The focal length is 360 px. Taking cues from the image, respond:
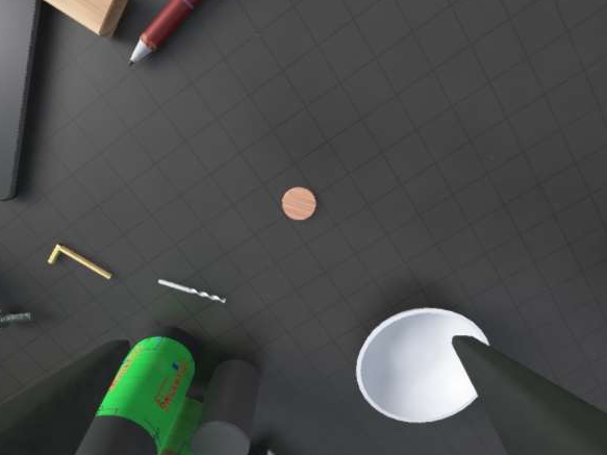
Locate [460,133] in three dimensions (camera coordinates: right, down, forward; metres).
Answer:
(0.105, -0.063, 0.237)

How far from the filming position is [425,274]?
0.267 meters

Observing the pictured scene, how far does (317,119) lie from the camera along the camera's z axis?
0.234m

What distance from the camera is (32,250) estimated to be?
262mm

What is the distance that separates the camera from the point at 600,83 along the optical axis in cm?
22.7

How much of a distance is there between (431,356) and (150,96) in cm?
28.0

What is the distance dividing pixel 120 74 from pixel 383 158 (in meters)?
0.180

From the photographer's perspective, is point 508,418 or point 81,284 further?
point 81,284

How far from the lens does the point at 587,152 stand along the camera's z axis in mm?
240

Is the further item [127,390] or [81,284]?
[81,284]

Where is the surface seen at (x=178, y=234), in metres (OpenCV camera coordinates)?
(-0.090, 0.005, 0.258)

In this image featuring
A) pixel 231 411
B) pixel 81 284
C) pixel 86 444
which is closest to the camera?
pixel 86 444

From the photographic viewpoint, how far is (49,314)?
278 millimetres

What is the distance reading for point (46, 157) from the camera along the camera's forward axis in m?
0.241

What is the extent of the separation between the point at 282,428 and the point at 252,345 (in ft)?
0.283

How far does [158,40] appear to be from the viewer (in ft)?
0.696
